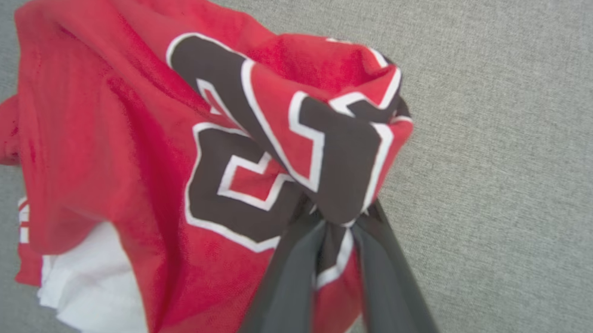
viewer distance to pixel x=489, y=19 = 16.1 centimeters
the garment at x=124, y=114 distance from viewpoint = 11.8 centimeters
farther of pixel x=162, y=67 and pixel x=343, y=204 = Pixel x=162, y=67
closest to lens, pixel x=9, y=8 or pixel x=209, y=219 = Pixel x=209, y=219
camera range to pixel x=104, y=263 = 12.7 centimeters
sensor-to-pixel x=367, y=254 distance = 6.8 centimeters
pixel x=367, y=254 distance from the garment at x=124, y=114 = 10.5 centimeters
